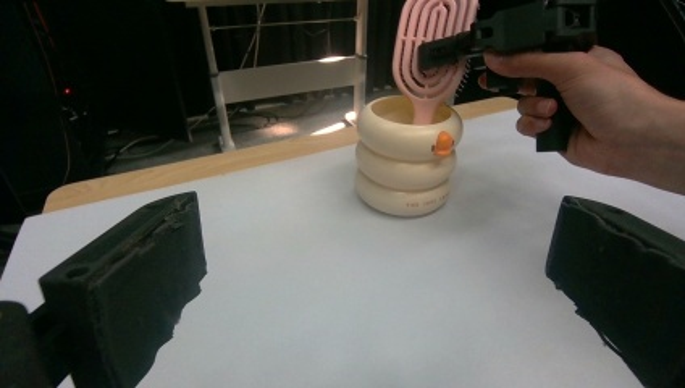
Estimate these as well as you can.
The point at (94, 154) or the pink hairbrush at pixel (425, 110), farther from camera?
point at (94, 154)

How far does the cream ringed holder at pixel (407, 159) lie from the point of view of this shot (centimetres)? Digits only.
31.5

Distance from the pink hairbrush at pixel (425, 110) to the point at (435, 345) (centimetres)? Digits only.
21.2

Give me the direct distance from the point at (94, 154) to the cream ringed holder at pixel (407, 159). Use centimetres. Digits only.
166.3

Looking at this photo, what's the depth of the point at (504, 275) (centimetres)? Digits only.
29.3

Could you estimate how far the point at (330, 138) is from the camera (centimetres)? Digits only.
54.0

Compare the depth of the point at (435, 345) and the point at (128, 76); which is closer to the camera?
point at (435, 345)

